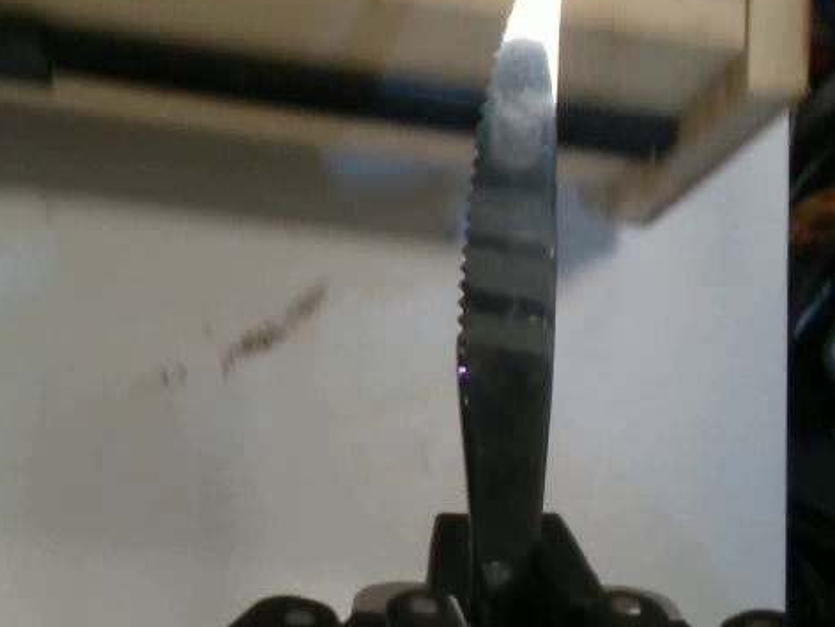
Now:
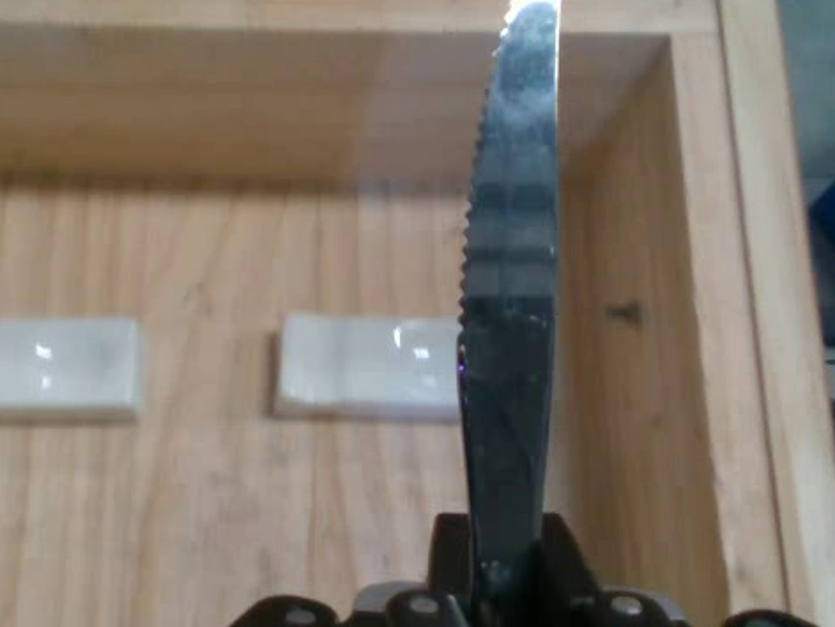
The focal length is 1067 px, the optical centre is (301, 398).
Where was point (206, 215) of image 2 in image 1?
out of view
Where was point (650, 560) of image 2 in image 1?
out of view
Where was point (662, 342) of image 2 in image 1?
out of view
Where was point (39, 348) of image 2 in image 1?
out of view
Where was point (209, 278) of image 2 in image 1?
out of view
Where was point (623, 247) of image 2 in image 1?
out of view
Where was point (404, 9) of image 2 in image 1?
out of view
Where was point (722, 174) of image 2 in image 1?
out of view
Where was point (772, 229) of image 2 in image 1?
out of view
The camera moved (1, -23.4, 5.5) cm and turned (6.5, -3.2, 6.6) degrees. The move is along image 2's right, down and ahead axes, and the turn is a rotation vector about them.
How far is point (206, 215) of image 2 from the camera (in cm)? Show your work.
Match in image 1: out of view, so can't triangulate
Depth by eye ≈ 38.9 cm
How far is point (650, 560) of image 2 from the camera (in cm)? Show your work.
Match in image 1: out of view, so can't triangulate
Depth by eye ≈ 32.1 cm
